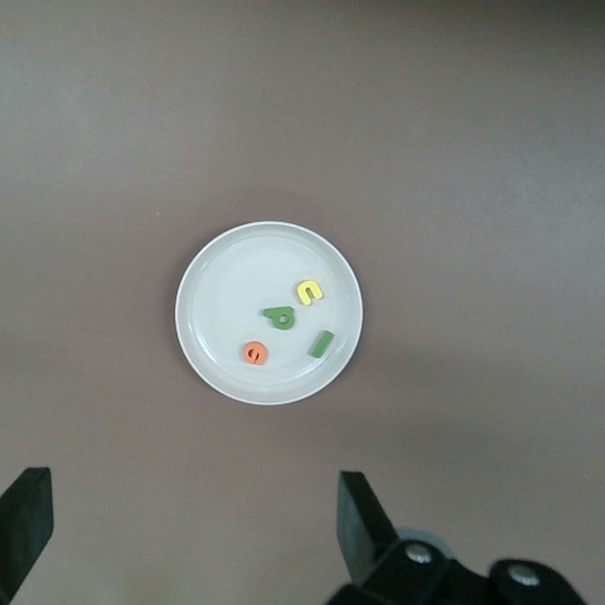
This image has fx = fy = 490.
How far forward along the gripper's axis does the beige plate located at [216, 347] sit relative to the gripper's fingertips?
approx. 0.379 meters
